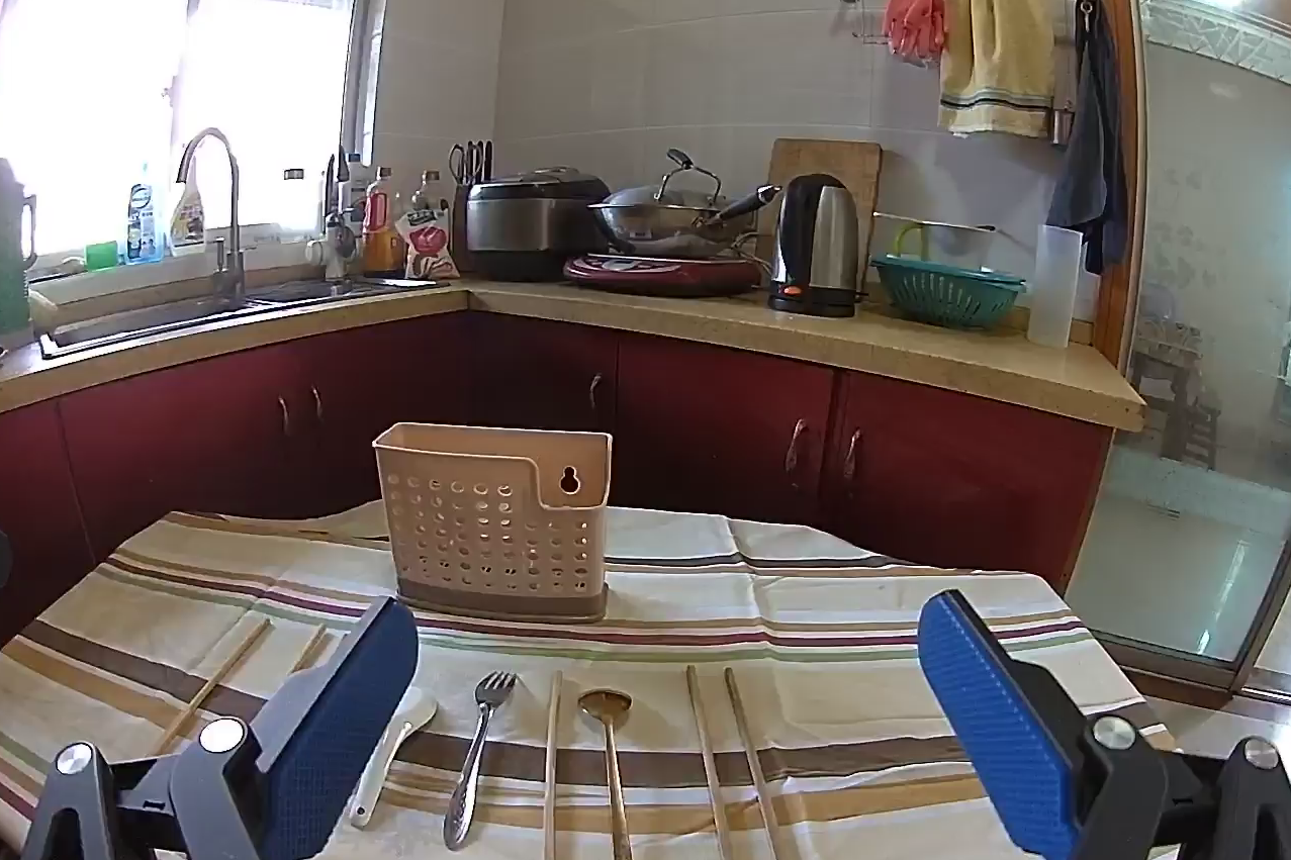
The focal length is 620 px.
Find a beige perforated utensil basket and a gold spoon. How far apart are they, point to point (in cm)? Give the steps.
Beige perforated utensil basket: at (493, 516), depth ≈ 46.5 cm
Gold spoon: at (601, 703), depth ≈ 40.3 cm
Offset across the image ≈ 15.2 cm
Depth offset = 46.5 - 40.3 = 6.2 cm
Straight-line distance = √(offset across the image² + depth offset²) = √(15.2² + 6.2²) = 16.4 cm
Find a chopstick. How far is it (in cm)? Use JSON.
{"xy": [719, 808], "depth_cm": 31.9}
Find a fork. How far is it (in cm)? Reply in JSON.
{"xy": [493, 690], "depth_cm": 40.4}
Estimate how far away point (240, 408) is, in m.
0.783
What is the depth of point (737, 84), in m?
1.341
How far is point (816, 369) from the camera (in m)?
0.821
